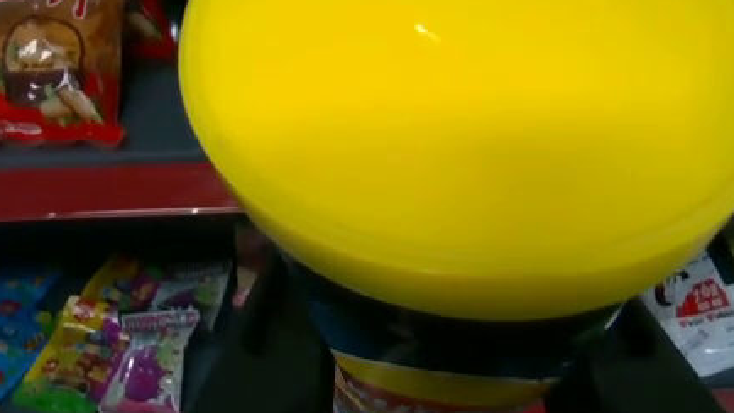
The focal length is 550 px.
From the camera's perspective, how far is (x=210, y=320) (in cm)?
79.1

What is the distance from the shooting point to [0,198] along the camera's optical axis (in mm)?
435

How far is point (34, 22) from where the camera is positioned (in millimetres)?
444

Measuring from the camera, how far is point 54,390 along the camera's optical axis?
28.37 inches

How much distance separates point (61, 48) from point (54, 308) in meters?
0.532

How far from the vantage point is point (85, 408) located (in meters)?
0.706

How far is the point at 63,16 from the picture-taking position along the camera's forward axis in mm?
451

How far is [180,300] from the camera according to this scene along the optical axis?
81.8 cm

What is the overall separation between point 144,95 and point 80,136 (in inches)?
2.99

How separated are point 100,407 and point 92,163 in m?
0.421

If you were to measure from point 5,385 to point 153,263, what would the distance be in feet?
0.816

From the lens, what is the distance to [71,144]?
44.4cm

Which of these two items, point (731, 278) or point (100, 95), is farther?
point (731, 278)

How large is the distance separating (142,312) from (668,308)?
0.743 meters

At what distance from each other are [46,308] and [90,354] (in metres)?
0.135

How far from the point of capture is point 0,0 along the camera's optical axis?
1.490 feet

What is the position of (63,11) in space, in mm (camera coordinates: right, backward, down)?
(-246, -452, -158)

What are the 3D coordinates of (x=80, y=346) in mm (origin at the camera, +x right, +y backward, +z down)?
(-395, -765, 193)

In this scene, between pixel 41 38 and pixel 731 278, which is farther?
pixel 731 278

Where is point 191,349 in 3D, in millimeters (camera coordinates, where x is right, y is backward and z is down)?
(-242, -766, 200)

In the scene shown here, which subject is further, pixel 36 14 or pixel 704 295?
pixel 704 295
